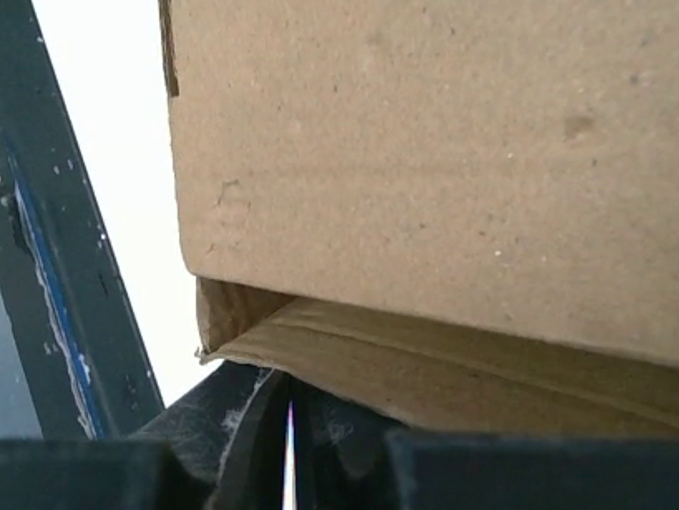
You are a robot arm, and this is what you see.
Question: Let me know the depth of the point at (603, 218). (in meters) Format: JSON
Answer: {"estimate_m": 0.062}

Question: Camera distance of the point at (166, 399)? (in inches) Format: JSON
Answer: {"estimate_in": 9.3}

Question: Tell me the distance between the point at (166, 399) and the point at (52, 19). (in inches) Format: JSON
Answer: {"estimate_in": 6.2}

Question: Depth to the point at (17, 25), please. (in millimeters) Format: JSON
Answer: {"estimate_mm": 275}

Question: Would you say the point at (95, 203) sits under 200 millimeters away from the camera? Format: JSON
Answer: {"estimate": false}

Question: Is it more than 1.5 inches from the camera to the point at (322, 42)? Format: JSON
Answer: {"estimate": true}

